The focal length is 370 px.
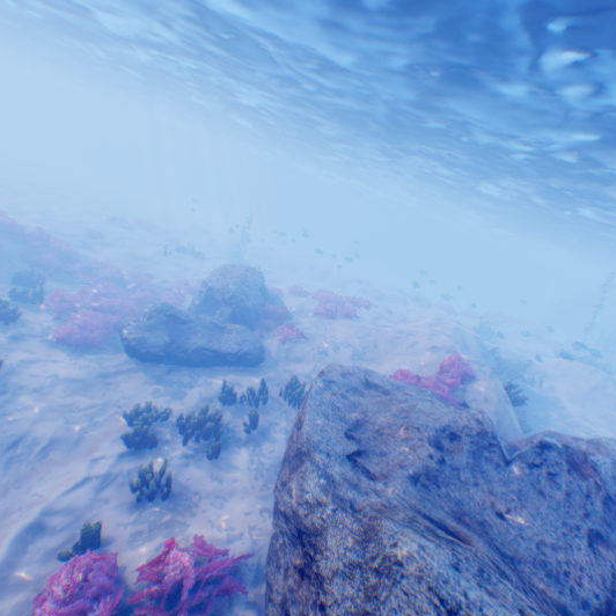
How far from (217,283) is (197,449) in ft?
32.6

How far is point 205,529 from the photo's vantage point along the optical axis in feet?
24.3

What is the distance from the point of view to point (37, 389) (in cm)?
1078

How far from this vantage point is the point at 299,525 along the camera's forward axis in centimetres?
570

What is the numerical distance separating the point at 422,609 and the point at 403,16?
1339 cm

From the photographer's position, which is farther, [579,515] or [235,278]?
[235,278]

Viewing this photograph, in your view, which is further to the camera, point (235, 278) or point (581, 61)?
point (235, 278)

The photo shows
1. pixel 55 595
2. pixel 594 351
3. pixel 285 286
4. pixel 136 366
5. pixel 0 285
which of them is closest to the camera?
pixel 55 595

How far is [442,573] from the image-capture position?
159 inches

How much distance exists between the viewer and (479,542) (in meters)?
5.02

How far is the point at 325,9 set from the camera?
37.8ft

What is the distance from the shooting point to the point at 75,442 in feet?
31.1

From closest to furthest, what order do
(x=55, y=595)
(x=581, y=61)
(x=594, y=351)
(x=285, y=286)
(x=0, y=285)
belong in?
1. (x=55, y=595)
2. (x=581, y=61)
3. (x=0, y=285)
4. (x=594, y=351)
5. (x=285, y=286)

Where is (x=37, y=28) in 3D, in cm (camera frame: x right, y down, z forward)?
(-2056, -2145, 2914)

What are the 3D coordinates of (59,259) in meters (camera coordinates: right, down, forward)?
(-13.05, -2.59, 20.48)

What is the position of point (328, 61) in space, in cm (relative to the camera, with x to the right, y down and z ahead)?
(91, -1053, 1546)

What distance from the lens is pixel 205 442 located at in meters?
10.5

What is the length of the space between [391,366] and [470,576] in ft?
37.0

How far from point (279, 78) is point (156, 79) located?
18.2 metres

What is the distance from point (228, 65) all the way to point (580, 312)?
50.8 metres

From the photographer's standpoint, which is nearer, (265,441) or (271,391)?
(265,441)

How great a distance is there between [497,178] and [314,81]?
47.0ft

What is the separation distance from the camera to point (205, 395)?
12498 millimetres
